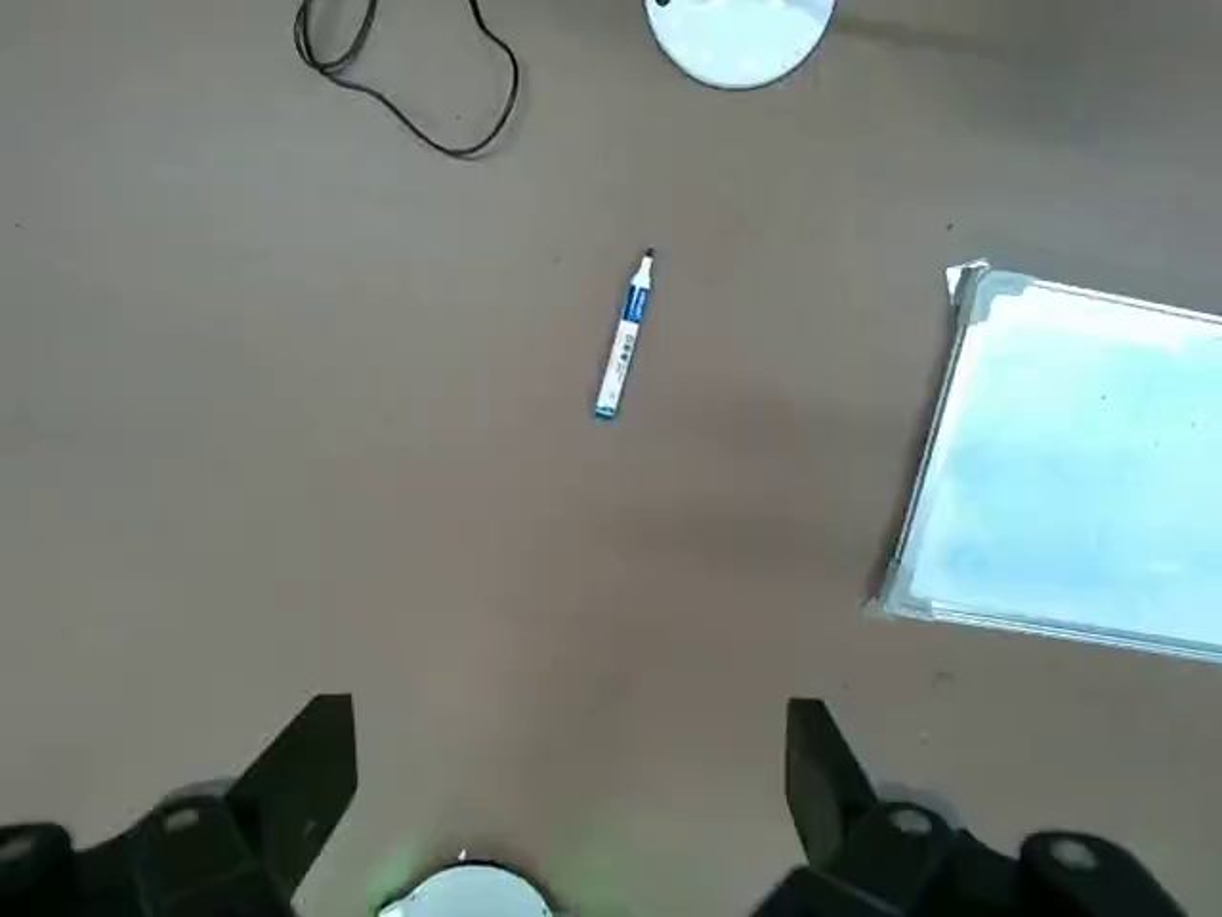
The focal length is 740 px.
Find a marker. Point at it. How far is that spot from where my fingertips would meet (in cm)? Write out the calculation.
Where the fingertips would meet: at (575, 709), depth ≈ 15.6 cm
Marker: at (623, 341), depth ≈ 58.1 cm
Ahead = object depth − fingertip depth = 58.1 − 15.6 = 42.5 cm
Right of the fingertips ≈ 1.5 cm
Down from the fingertips ≈ -15.1 cm
Straight-line distance = √(ahead² + right² + down²) = √(42.5² + 1.5² + (-15.1)²) = 45.1 cm
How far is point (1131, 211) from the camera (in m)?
0.583
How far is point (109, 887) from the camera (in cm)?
9.3
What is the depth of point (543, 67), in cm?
54.6
